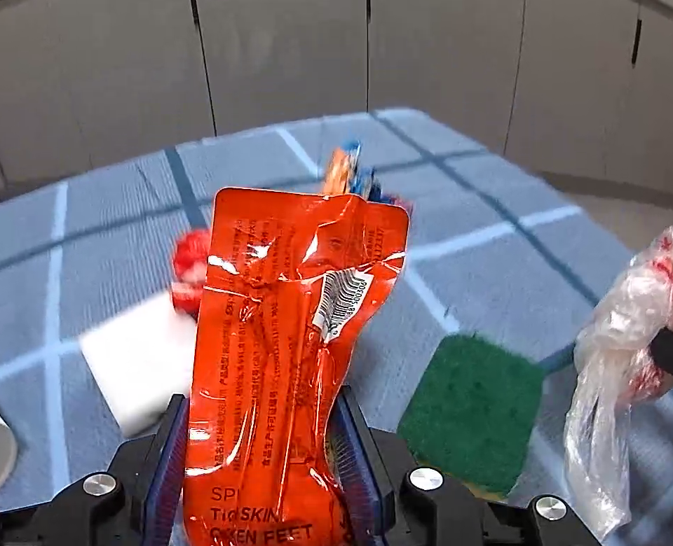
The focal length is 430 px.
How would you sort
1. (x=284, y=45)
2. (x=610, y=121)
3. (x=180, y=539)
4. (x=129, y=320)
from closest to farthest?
(x=180, y=539) < (x=129, y=320) < (x=284, y=45) < (x=610, y=121)

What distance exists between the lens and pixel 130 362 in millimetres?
171

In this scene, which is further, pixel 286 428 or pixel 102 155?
pixel 102 155

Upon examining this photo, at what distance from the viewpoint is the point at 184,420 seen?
103 millimetres

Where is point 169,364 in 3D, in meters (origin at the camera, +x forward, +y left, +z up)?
(0.174, 0.071, -0.039)

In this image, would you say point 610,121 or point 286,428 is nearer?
point 286,428

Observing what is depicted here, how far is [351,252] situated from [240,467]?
0.073 m

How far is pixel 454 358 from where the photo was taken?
0.183 metres

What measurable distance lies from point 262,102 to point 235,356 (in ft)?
3.668

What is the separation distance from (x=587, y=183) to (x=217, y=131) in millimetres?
1208

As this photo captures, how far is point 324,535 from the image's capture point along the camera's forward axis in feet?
0.309

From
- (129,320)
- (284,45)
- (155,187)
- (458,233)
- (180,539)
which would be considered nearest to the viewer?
(180,539)

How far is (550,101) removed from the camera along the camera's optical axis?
1.096 metres

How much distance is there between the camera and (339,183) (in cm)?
25.6

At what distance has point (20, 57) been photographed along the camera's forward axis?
90.8cm

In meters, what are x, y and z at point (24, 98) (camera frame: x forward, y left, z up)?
(0.998, 0.923, 0.564)

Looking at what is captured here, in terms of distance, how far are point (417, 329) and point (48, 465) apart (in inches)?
7.85

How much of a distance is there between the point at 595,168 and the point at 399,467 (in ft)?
4.906

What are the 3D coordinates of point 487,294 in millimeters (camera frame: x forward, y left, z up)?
(252, -92, -12)

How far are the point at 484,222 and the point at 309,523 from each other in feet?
0.846

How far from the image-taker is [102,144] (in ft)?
3.766

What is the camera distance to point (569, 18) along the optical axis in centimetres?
92.0

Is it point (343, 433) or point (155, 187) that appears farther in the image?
point (155, 187)
